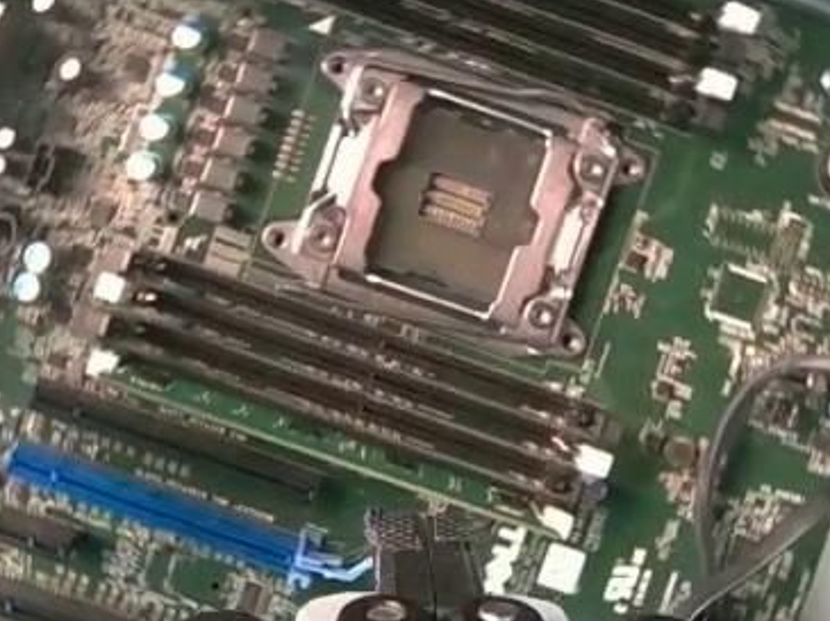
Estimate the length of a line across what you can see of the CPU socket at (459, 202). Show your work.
Real size ≈ 8.4 cm
Endpoints: (324, 159), (588, 244)
Size in the image = √((588 − 324)² + (244 − 159)²) = 277 px
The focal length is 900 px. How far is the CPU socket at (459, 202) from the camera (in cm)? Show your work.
Depth = focal length × real size ÷ size in the image = 900 × 8.4 ÷ 277 = 27.3 cm
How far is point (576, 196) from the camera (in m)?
0.271
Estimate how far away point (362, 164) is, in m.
0.268
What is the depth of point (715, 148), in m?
0.276
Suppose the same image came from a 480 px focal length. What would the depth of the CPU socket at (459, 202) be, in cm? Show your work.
Depth = focal length × real size ÷ size in the image = 480 × 8.4 ÷ 277 = 14.6 cm
